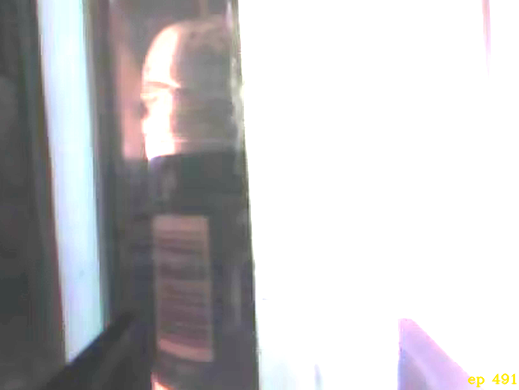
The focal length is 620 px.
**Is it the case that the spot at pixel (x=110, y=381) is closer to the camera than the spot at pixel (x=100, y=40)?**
yes

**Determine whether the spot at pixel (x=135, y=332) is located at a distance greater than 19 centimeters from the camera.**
no

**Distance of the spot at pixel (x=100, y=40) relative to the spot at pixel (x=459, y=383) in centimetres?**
about 9.0 centimeters

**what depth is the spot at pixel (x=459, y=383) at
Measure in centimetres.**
about 9.2 centimeters

